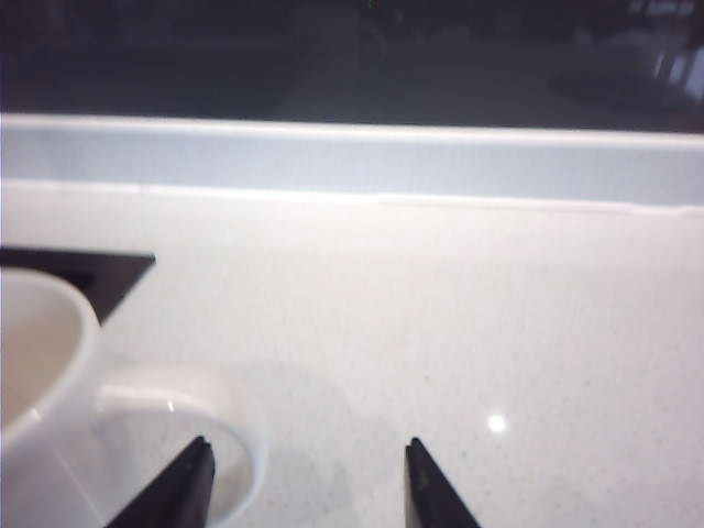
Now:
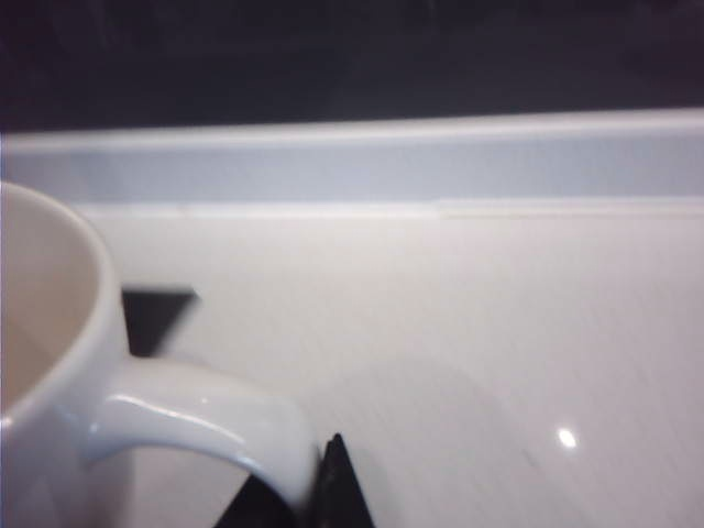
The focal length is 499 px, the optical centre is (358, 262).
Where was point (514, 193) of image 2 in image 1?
[444, 190]
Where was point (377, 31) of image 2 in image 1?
[331, 41]
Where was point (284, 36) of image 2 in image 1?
[246, 38]
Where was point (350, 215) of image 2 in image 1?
[301, 203]
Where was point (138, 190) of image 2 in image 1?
[101, 171]
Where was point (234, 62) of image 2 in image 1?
[199, 57]
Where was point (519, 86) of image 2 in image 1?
[452, 98]
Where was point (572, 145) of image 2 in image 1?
[493, 152]
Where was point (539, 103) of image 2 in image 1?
[468, 115]
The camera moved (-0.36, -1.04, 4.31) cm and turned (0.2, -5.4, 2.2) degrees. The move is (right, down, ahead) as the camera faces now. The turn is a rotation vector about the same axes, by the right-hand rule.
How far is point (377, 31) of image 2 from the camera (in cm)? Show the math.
Match in image 1: (331, 41)
Lens distortion: small
Without the rotation = (331, 41) rotated by (-0.2, 5.4, -2.2) degrees = (370, 44)
Parallax in y = 44 − 31 = 13 px
Pixels from centre = 44 − 262 = -218 px
Depth = (focal length × move down − pixels from centre × move ahead) / parallax = (499 × (-1.04) − (-218) × 4.31) / 13 = (-518.96 − (-939.58)) / 13 = 420.62 / 13 = 32.4 cm
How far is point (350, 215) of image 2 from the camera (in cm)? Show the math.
Match in image 1: (301, 203)
Lens distortion: small
Without the rotation = (301, 203) rotated by (-0.2, 5.4, -2.2) degrees = (346, 206)
Parallax in y = 206 − 215 = -9 px, too small to triangulate
Depth by eye ≈ 36.0 cm
